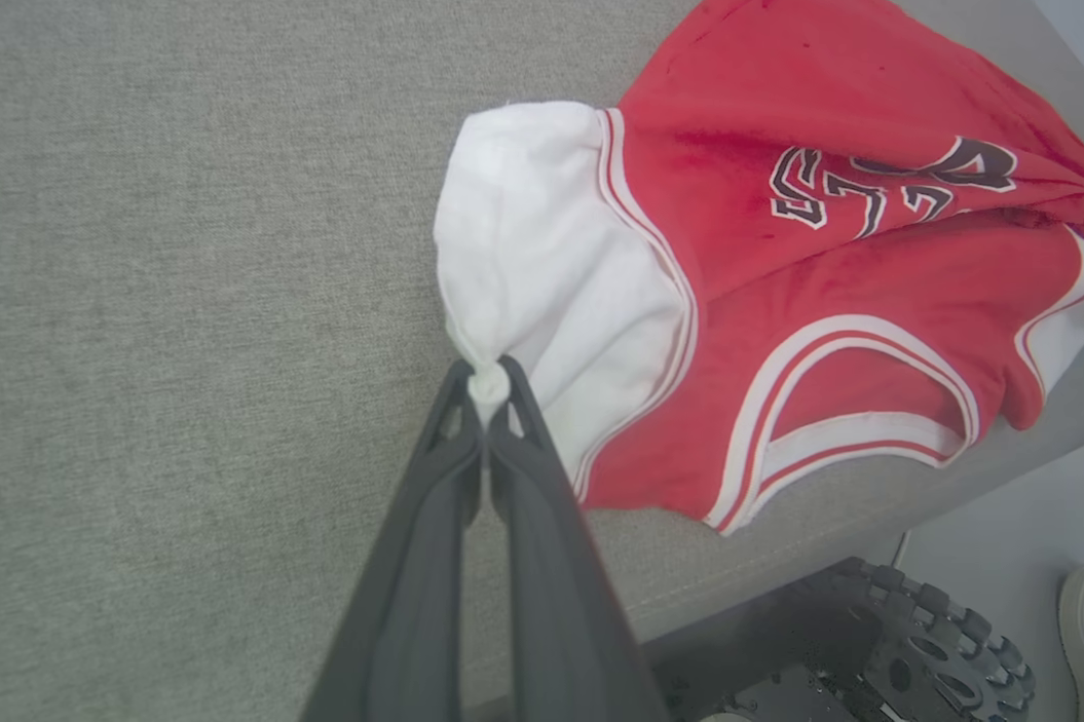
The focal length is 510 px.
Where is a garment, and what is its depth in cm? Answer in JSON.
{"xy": [783, 258], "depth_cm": 20.8}
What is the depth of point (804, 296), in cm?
22.4
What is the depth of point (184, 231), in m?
0.17
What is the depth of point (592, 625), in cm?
5.6
